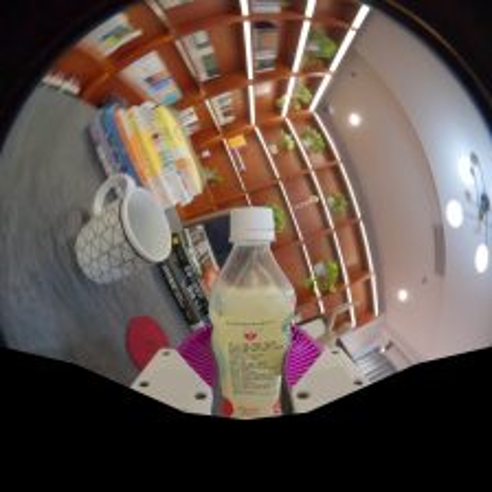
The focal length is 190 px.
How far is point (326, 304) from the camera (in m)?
2.62
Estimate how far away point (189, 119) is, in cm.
174.8
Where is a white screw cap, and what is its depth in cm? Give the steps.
Pixel: (255, 222)
Endpoints: (251, 207), (251, 244)
Size in pixels = 244 - 207 = 37 px
Actual size ≈ 2.1 cm
Distance from the camera = focal length * actual size / size in pixels = 190 * 2.1 / 37 = 10.8 cm
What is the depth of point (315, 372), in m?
0.07
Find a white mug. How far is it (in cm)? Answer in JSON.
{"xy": [121, 229], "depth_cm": 13.4}
